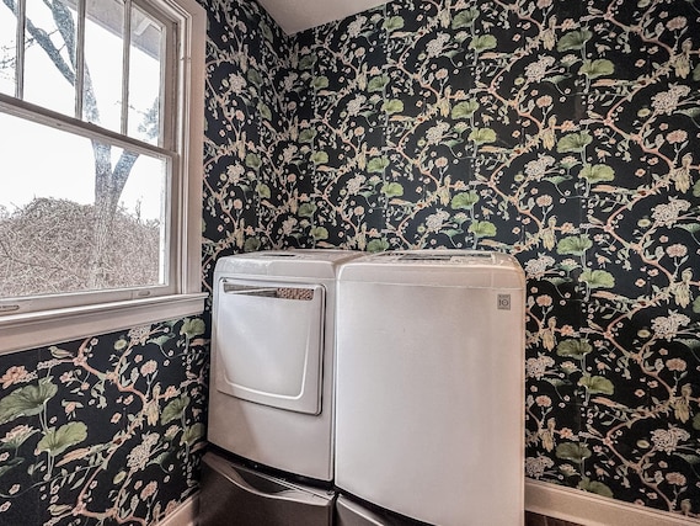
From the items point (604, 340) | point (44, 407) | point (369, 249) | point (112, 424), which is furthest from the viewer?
point (369, 249)

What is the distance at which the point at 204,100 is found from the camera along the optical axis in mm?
1620

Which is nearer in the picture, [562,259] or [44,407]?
[44,407]

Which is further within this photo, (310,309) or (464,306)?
(310,309)

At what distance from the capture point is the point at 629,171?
148 cm

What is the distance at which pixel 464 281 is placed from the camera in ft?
3.65

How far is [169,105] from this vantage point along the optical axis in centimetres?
154

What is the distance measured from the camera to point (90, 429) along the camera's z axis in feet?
3.88

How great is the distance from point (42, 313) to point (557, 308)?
1950 mm

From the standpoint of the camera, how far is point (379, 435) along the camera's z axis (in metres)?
1.22

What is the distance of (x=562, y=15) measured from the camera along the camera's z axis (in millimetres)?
1582

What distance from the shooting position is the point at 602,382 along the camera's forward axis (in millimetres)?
1519

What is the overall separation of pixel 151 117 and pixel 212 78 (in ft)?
1.22

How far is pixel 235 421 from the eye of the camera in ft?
4.89

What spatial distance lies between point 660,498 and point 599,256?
1.04 meters

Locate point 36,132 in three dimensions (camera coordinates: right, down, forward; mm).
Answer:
(-974, -405, 1093)

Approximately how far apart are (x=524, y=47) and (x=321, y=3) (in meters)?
1.11

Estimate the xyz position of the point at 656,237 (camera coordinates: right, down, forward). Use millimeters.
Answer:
(1288, -108, 1443)

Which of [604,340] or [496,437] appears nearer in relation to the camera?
[496,437]

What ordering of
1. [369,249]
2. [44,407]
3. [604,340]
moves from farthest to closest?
[369,249] → [604,340] → [44,407]

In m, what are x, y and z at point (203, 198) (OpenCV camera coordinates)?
(-0.68, -0.30, 1.63)

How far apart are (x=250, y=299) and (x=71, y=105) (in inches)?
35.6

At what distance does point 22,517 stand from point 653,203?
8.11ft
